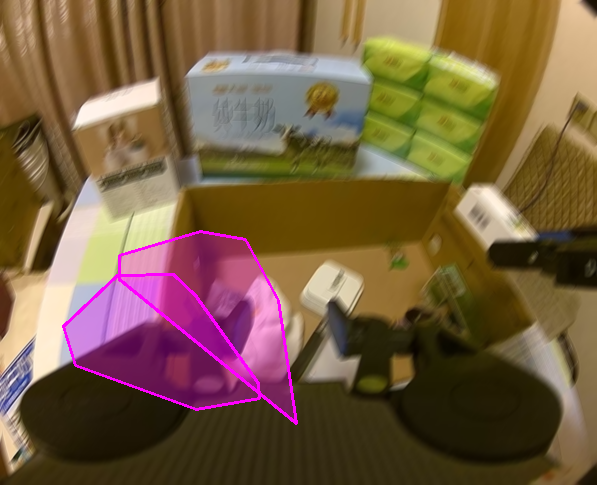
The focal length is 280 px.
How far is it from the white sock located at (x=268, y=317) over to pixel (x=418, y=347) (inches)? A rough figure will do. 7 inches
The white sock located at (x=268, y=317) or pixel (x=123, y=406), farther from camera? the white sock located at (x=268, y=317)
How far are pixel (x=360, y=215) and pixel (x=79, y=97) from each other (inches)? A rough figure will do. 55 inches
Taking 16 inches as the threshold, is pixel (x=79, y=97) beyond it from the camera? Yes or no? yes
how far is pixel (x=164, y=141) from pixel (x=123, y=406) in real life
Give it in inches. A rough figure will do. 15 inches
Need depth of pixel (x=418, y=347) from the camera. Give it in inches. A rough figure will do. 3 inches
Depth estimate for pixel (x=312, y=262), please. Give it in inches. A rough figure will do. 15 inches
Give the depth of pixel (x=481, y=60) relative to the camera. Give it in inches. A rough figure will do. 18 inches
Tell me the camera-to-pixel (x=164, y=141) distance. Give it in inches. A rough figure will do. 14 inches
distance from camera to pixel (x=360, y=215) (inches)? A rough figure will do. 13 inches
